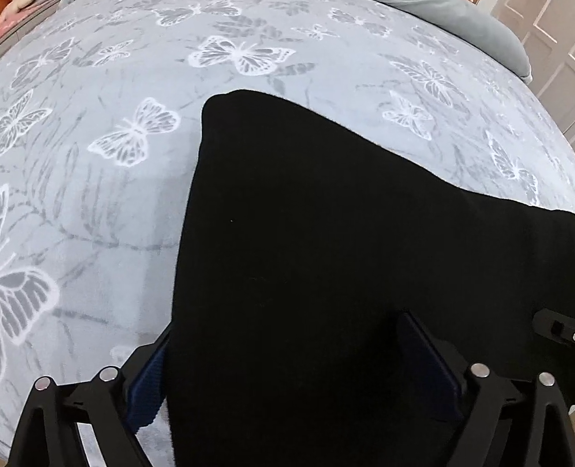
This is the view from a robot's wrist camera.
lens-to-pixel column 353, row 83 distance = 25 cm.
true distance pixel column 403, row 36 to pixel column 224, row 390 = 61 cm.
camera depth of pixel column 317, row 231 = 13 cm.
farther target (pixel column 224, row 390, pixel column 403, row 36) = Pixel column 403, row 36.
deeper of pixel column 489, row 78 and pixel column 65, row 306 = Pixel column 489, row 78.
